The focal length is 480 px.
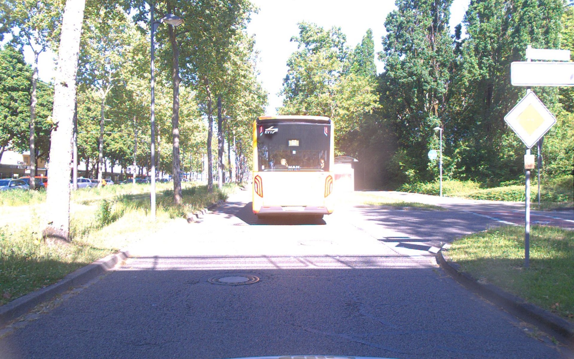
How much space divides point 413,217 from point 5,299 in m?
14.2

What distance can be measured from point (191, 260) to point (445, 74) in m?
30.7

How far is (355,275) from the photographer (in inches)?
298

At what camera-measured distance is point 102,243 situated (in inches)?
376

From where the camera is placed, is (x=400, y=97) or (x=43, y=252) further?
(x=400, y=97)

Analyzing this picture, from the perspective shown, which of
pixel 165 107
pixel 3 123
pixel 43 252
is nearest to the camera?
pixel 43 252

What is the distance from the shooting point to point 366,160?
54.3 m

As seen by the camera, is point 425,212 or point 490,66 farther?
point 490,66

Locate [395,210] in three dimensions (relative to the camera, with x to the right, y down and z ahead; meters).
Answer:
(4.53, 1.41, 20.95)

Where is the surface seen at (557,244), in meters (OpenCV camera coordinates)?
(5.11, 1.24, 9.28)

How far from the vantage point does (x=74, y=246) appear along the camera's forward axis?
27.2ft

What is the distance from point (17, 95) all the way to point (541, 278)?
60683 mm

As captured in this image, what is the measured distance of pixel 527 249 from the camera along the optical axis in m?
8.50

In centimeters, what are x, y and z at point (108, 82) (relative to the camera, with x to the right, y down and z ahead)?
(-1829, -895, 4814)

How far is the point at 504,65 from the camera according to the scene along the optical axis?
109 feet

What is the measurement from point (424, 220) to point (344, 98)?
2572 cm

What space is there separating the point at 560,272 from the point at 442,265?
6.40ft

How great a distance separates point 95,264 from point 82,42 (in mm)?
4051

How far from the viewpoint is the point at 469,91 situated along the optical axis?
43.7 m

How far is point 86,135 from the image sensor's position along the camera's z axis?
226ft

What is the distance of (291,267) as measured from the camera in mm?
8218

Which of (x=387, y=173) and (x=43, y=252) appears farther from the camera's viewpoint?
(x=387, y=173)

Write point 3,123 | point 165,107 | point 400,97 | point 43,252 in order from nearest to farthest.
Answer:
point 43,252
point 400,97
point 3,123
point 165,107
